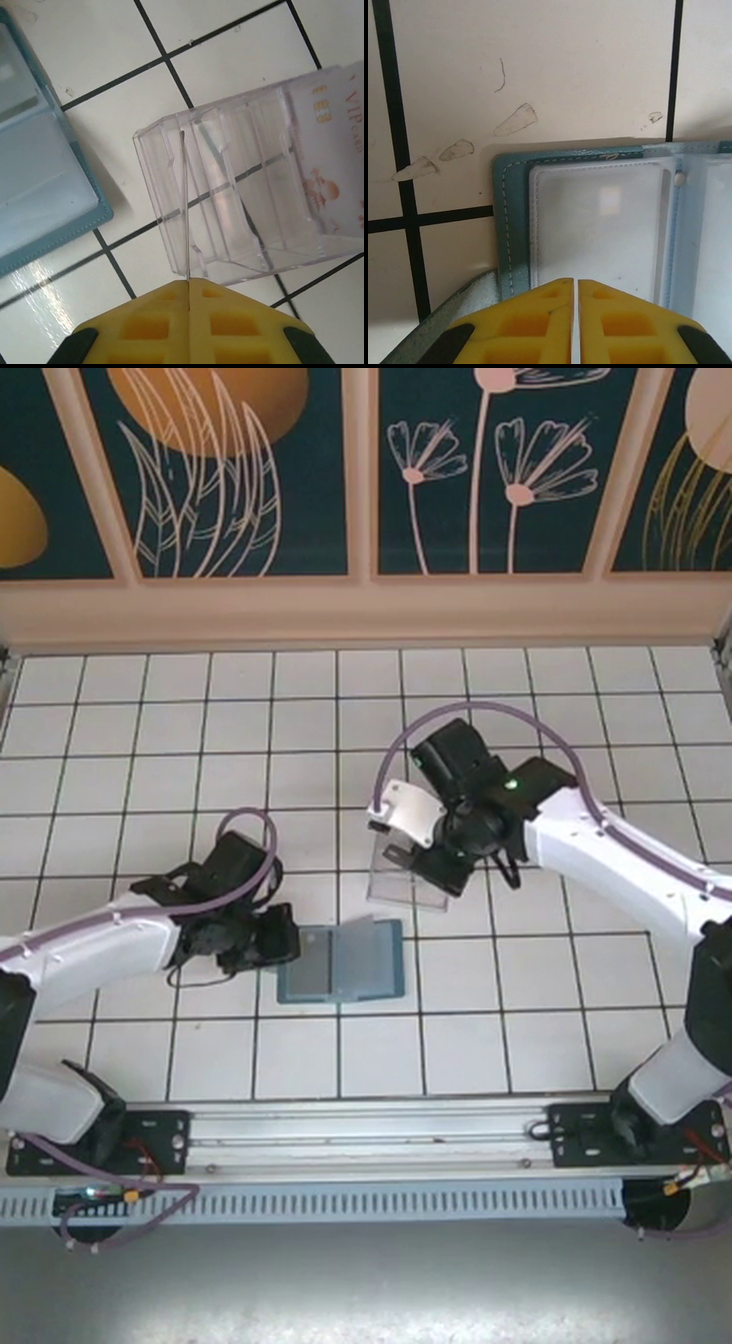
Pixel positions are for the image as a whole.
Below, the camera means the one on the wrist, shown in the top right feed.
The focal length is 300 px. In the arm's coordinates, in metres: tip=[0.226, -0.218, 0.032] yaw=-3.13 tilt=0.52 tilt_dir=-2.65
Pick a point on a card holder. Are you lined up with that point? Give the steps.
Card holder: pixel (597, 221)
Where the gripper would land: (554, 267)
Error right in the picture ≈ 0.018 m
Error up in the picture ≈ 0.015 m
Picture right, in the arm's axes = (cos(yaw), sin(yaw)) = (cos(-3.13), sin(-3.13)) = (-1.000, -0.012)
Picture up, in the arm's axes = (-sin(yaw), cos(yaw)) = (0.012, -1.000)
Move = error right × picture right + error up × picture up = 0.018 × (-1.000, -0.012) + 0.015 × (0.012, -1.000) = (-0.018, -0.015) m
New position = tip + move = (0.226, -0.218) + (-0.018, -0.015) = (0.208, -0.233) m
Distance to move = √((-0.018)² + (-0.015)²) = 0.023 m
Lined up (within 0.02 m)? 0.023 ≥ 0.02, so no
